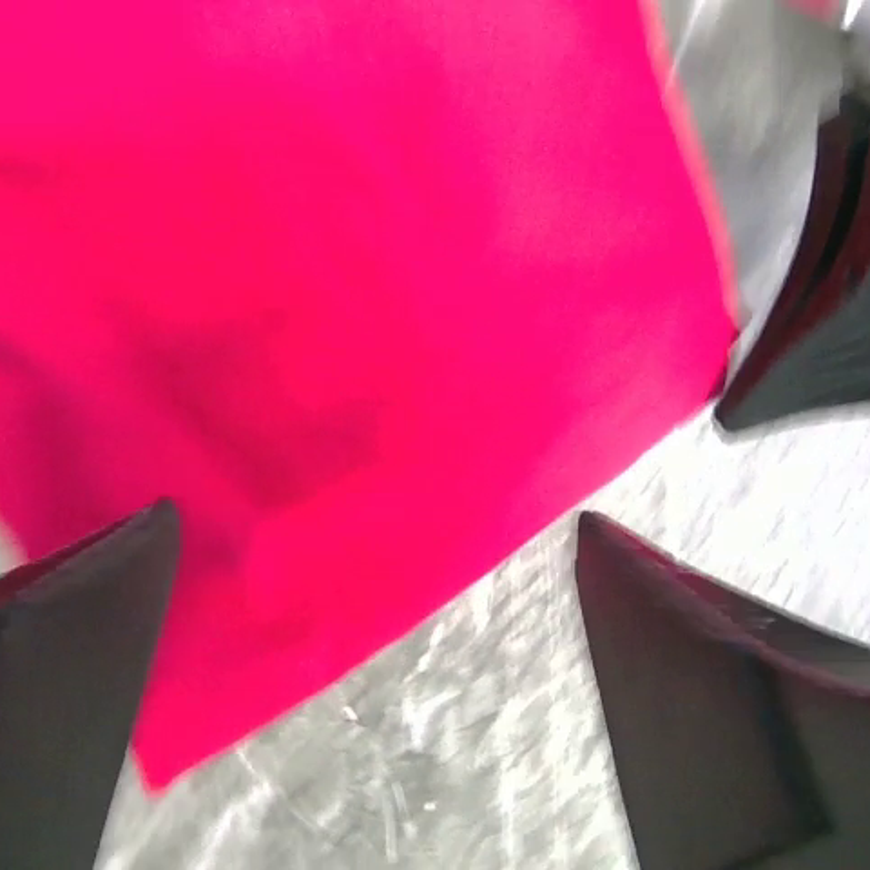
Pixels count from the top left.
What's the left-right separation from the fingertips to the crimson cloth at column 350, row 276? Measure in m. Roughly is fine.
0.01 m left
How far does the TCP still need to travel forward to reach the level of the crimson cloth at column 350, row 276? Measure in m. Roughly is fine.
Roughly 0.09 m
